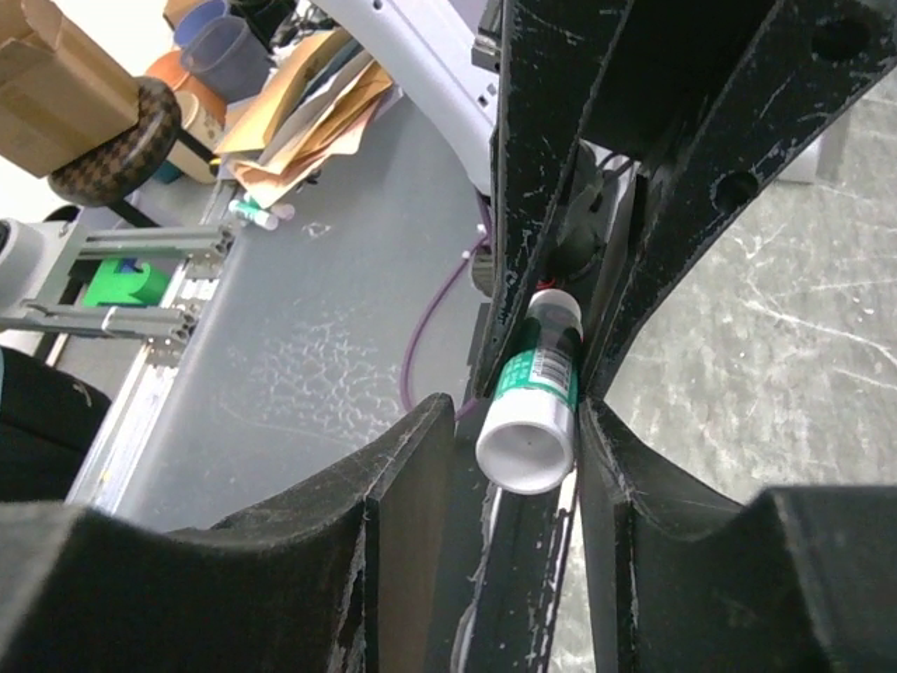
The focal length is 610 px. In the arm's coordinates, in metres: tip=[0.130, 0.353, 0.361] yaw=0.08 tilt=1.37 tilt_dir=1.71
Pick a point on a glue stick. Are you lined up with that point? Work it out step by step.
Glue stick: at (529, 431)
Spot straight below the gripper: (514, 410)
Error right in the picture: about 0.012 m
Error up in the picture: about -0.014 m
Picture right, in the arm's axes = (cos(yaw), sin(yaw)) = (cos(0.08), sin(0.08)) = (0.997, 0.080)
Picture up, in the arm's axes = (-sin(yaw), cos(yaw)) = (-0.080, 0.997)
Move = error right * picture right + error up * picture up = 0.012 * (0.997, 0.080) + (-0.014) * (-0.080, 0.997) = (0.013, -0.013) m
Goal = tip + move = (0.130, 0.353) + (0.013, -0.013) = (0.143, 0.340) m
Length of the move = sqrt(0.013^2 + (-0.013)^2) = 0.018 m
Lined up (within 0.02 m)? 0.018 < 0.02, so yes
